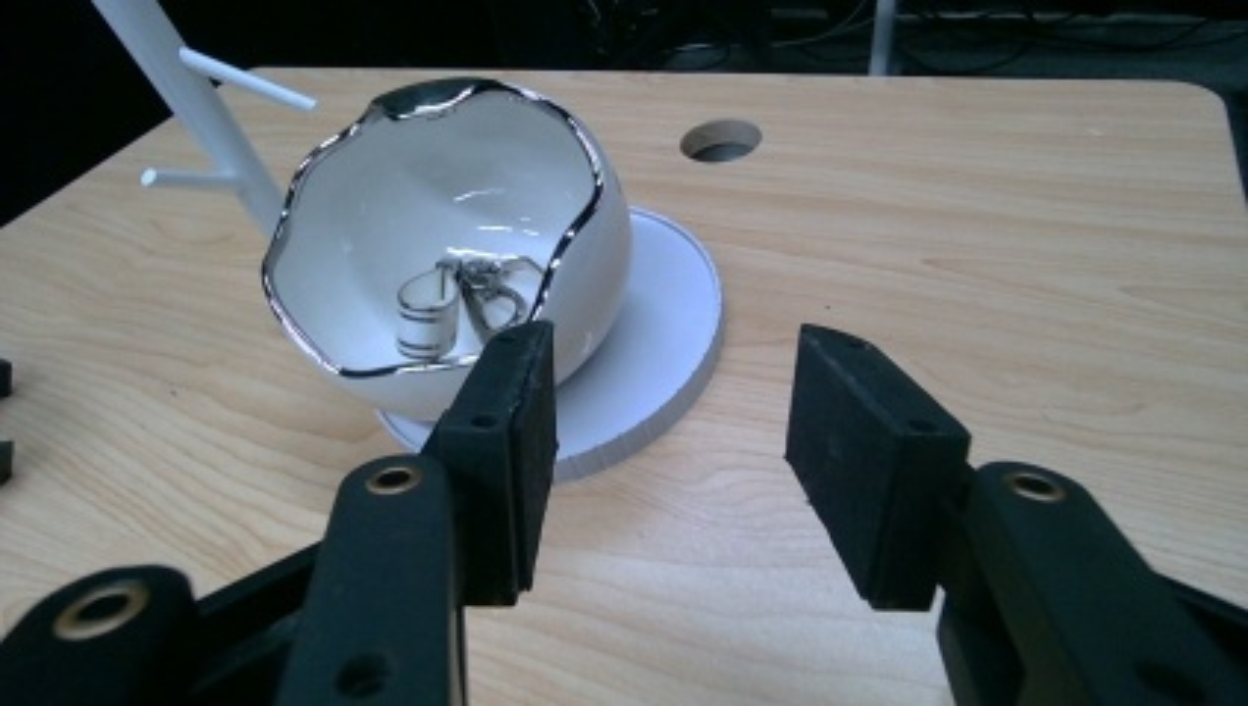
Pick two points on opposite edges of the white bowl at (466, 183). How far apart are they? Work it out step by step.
Real span: about 12.9 cm
Edges: (270, 299), (619, 191)
Span in pixels = sqrt((619 - 270)^2 + (299 - 191)^2) = 365 px
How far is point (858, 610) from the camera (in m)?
0.199
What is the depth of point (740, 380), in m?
0.267
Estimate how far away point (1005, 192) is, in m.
0.312
